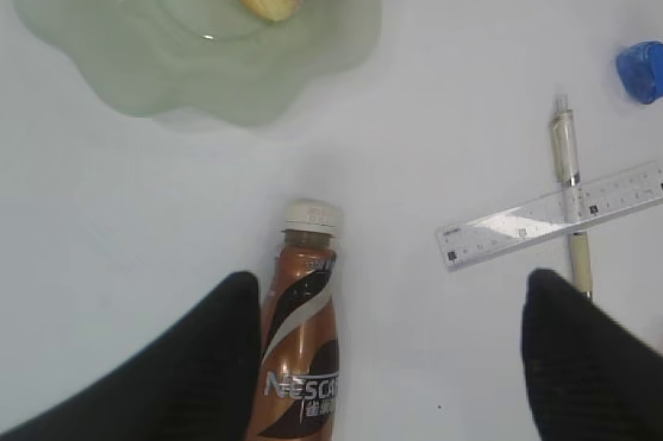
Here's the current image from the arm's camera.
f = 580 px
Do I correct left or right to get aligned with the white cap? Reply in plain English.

Going by the photo, left.

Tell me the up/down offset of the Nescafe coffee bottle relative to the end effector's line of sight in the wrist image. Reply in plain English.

Should be 160 mm down.

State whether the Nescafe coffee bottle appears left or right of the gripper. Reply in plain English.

I'm going with left.

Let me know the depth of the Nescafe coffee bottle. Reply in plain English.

322 mm or so.

